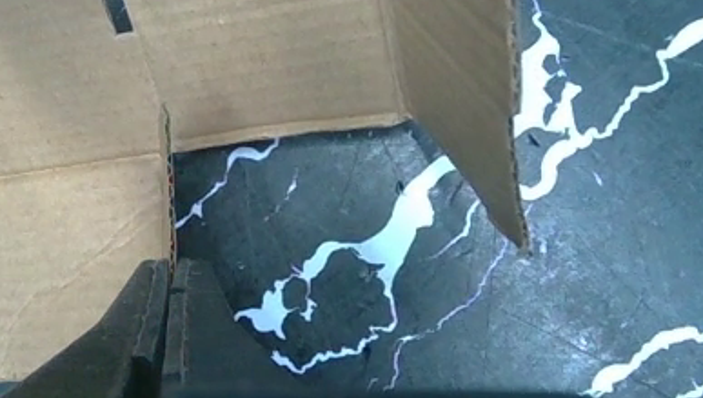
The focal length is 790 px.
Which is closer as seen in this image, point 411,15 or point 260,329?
point 411,15

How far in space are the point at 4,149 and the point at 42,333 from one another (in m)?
0.045

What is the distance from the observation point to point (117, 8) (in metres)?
0.168

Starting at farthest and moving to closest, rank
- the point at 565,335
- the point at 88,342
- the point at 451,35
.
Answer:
the point at 565,335, the point at 451,35, the point at 88,342

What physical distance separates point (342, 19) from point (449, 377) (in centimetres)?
7.9

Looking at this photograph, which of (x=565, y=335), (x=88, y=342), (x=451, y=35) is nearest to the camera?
(x=88, y=342)

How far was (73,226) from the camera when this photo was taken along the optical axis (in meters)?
0.181

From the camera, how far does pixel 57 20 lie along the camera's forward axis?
0.556ft

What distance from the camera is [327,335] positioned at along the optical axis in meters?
0.177

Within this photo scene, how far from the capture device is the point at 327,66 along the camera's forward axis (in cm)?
17.1

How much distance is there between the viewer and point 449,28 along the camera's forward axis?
133mm

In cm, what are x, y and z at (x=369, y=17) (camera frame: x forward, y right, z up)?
(16.4, 0.3, 3.7)

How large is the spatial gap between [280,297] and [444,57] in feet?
0.222

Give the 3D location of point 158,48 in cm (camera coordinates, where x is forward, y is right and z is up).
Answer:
(17.2, -4.3, 3.4)

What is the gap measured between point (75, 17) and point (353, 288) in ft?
0.285

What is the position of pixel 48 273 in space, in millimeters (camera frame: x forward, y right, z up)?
(180, -73, -18)

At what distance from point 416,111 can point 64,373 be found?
0.340 feet

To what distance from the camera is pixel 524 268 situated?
0.176 metres

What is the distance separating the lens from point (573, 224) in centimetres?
17.6

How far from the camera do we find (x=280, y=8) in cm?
16.5

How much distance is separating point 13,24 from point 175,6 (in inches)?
1.54

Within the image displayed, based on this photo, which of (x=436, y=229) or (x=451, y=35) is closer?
(x=451, y=35)

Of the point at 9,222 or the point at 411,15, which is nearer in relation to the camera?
the point at 411,15
